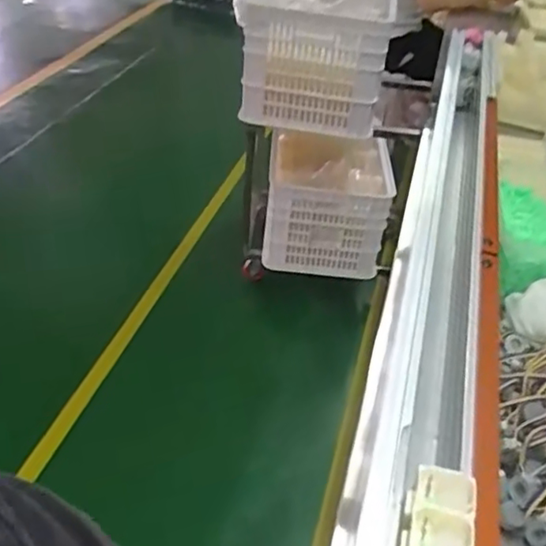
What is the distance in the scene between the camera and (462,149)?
1.222 meters

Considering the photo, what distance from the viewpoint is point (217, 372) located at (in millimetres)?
2148

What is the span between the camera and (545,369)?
0.678 metres

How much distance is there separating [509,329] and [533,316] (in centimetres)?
4.0

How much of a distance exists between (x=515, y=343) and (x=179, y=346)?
156.0 centimetres

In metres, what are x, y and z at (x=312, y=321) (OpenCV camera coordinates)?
(0.139, 0.172, 2.138)

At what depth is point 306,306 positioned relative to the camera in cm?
212.8

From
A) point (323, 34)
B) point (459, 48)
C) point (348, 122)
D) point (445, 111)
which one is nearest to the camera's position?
point (445, 111)

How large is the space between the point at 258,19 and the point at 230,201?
2.977 feet

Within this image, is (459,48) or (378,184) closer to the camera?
(459,48)

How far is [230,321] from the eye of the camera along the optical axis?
219.9 centimetres

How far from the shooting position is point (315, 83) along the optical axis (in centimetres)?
157.5

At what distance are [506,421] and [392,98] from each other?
2183mm

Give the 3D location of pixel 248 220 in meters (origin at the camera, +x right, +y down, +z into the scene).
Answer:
(-0.091, -0.198, 2.273)

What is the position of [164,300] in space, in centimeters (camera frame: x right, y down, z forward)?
(-39.3, 10.0, 222.7)

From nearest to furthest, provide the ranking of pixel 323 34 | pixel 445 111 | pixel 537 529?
pixel 537 529, pixel 445 111, pixel 323 34

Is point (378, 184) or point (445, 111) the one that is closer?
point (445, 111)

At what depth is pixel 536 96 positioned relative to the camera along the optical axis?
4.344 ft

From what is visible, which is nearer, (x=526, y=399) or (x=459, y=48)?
(x=526, y=399)

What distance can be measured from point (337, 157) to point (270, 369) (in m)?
0.766

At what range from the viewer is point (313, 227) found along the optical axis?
187.1 centimetres

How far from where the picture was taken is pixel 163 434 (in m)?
2.101

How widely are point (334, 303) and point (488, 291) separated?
1.409 metres
